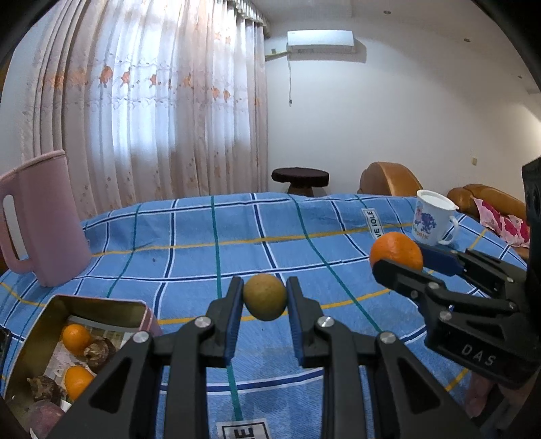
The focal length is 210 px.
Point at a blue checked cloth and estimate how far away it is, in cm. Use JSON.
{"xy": [156, 253], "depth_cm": 31.0}
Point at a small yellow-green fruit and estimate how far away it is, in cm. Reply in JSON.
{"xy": [263, 293], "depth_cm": 10.6}
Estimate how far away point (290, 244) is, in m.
0.34
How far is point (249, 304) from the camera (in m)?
0.11
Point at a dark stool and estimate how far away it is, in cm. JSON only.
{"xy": [303, 179], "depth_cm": 196.9}
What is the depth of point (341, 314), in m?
0.20
